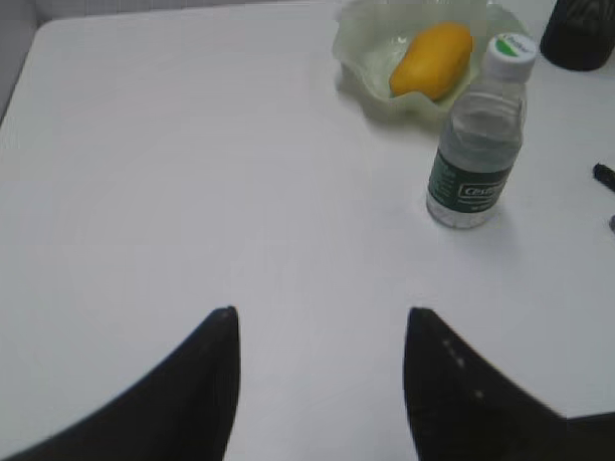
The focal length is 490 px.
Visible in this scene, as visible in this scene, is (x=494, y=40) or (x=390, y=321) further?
(x=390, y=321)

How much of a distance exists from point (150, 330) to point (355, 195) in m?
0.213

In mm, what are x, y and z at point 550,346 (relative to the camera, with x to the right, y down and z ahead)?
(181, 86, 374)

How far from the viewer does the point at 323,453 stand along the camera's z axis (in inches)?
13.11

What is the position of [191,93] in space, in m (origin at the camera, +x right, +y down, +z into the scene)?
(-0.130, -0.154, 0.551)

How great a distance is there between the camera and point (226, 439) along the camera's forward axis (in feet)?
0.361

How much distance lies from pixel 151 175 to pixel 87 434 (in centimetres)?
43.5

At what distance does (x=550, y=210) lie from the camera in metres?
0.448

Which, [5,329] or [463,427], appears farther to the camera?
[5,329]

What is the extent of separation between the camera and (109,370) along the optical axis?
1.208 feet

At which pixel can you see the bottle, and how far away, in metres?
(477, 150), 0.362 metres

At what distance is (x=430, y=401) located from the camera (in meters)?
0.098

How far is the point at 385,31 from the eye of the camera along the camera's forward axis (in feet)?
1.923

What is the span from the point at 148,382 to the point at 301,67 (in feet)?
1.763

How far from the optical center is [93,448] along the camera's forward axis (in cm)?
6.6

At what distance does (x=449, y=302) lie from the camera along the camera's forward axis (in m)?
0.396

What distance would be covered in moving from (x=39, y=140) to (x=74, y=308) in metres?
0.213
